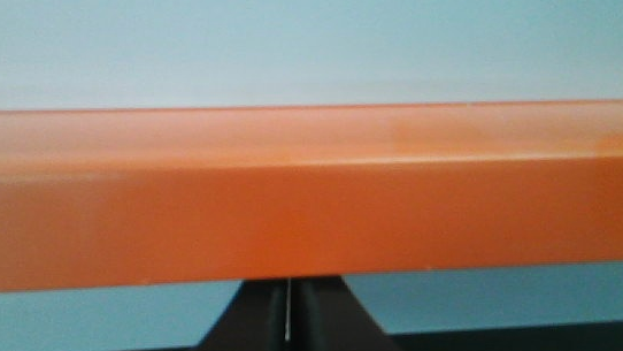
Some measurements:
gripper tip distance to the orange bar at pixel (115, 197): 0.05 m
